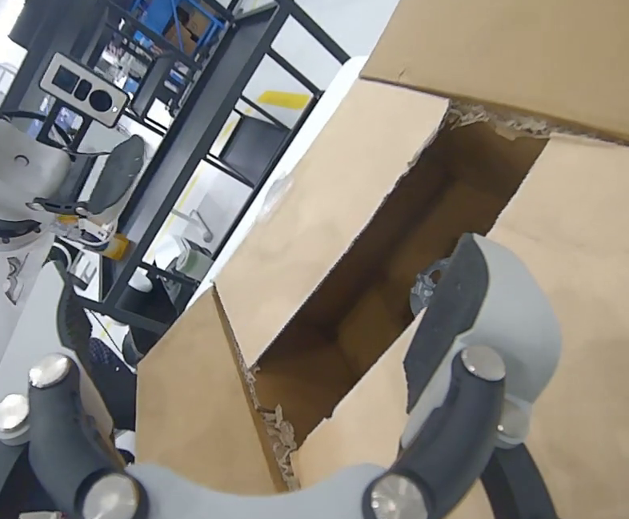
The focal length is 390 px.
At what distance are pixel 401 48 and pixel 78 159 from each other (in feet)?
0.811

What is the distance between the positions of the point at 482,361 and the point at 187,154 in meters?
0.787

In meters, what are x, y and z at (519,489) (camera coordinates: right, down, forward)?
(0.038, 0.043, 0.079)

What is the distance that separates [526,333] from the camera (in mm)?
82

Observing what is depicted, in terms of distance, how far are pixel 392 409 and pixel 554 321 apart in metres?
0.128

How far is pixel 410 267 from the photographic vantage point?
1.355 ft

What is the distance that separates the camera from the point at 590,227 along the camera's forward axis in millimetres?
155

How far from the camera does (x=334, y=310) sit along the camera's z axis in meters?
0.436

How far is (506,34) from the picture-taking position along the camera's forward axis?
20.7 centimetres

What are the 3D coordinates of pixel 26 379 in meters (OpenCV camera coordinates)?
(-0.060, 0.026, 0.078)

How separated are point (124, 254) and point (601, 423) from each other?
2.785ft

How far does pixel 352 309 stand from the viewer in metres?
0.444

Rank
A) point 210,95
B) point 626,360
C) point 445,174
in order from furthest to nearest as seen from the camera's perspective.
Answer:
point 210,95, point 445,174, point 626,360

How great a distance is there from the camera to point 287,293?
27.8cm

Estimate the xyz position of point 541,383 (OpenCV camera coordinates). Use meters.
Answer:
(0.045, 0.025, 0.083)

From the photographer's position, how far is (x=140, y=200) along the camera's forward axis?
928 millimetres

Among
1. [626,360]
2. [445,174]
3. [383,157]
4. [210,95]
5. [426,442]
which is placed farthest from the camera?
[210,95]

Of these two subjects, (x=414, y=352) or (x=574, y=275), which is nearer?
(x=414, y=352)

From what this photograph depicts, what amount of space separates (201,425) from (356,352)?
186 millimetres

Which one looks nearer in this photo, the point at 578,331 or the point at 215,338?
the point at 578,331

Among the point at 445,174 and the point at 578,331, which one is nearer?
the point at 578,331

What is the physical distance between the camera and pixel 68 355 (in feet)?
0.263

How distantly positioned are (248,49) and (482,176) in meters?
0.640
